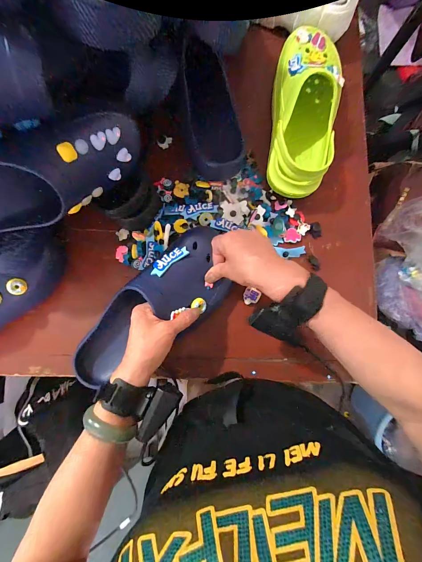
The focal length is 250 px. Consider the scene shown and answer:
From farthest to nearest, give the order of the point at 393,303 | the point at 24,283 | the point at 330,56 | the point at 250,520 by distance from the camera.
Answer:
the point at 393,303 > the point at 330,56 > the point at 24,283 > the point at 250,520

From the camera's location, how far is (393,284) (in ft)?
2.470

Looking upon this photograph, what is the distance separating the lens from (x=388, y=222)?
29.72 inches

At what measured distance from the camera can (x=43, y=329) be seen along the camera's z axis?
1.400 ft

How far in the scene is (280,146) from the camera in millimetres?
394

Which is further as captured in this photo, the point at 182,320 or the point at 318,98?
the point at 318,98

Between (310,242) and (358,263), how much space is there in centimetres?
8.7

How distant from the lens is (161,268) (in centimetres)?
35.5

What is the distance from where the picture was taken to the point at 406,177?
0.730 m

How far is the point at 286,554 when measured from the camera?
0.150 meters

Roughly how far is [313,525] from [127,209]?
1.316 feet

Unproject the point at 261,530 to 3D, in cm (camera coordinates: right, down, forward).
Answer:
(3.2, 15.9, 16.2)

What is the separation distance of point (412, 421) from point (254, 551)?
186mm

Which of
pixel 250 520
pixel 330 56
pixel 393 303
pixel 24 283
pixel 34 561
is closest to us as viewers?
pixel 250 520

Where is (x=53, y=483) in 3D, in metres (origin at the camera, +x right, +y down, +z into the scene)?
(-0.173, 0.222, 0.278)

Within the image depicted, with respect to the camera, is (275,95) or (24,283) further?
(275,95)

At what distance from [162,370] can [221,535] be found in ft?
0.875

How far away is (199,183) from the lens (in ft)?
1.422

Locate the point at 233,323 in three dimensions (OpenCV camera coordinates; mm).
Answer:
(37, 71, 426)

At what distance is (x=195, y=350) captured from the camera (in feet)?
1.393

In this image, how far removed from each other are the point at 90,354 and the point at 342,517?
348mm

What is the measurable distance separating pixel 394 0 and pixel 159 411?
181.9 cm

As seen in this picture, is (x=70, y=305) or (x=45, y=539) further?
(x=70, y=305)
